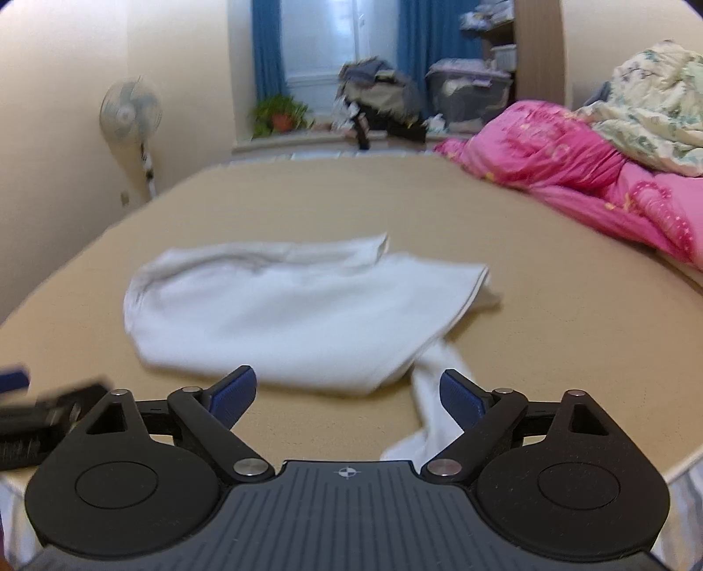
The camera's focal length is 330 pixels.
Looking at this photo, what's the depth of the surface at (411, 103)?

Around 1.97 metres.

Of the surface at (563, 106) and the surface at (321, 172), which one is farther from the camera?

The surface at (563, 106).

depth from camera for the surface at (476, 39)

Around 1.87 metres.

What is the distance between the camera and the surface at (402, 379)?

Around 0.33 metres.

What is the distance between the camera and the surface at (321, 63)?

Around 2.10 metres.

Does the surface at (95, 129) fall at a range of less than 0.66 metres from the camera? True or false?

False.

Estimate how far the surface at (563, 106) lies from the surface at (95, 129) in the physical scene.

Around 2.85 metres.

